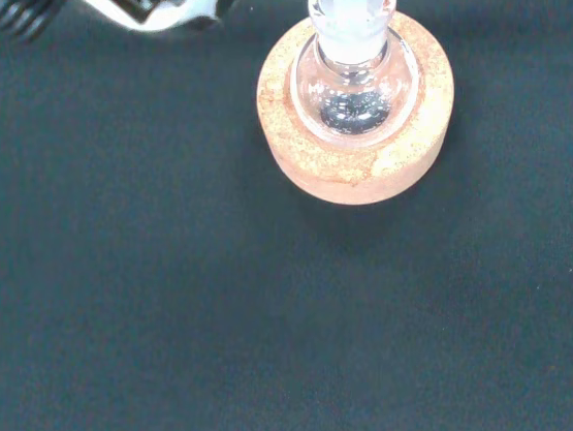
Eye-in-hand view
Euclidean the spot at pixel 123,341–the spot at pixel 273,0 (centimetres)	17.2
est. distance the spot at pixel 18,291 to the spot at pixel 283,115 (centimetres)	13.8
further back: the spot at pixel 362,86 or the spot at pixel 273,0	spot at pixel 273,0
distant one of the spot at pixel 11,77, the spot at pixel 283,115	spot at pixel 11,77
